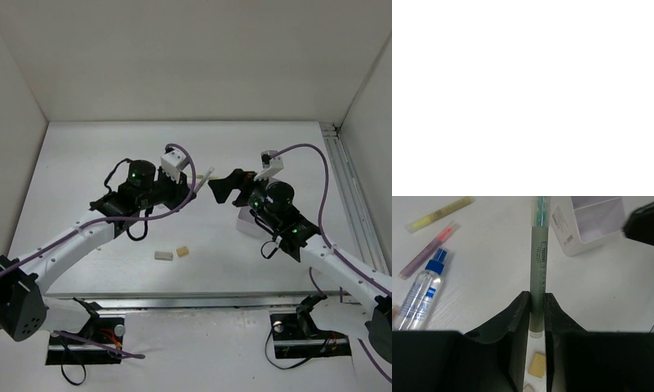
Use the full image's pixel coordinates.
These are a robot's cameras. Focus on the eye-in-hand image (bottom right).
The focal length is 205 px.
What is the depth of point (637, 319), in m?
0.377
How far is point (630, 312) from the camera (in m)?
0.377
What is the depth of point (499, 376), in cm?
6.1
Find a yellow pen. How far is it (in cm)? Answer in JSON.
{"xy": [439, 214], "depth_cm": 33.4}
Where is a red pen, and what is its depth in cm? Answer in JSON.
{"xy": [428, 249], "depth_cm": 31.6}
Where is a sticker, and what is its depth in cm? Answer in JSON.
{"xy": [561, 225], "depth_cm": 34.5}
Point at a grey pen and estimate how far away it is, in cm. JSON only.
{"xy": [539, 249], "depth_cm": 13.3}
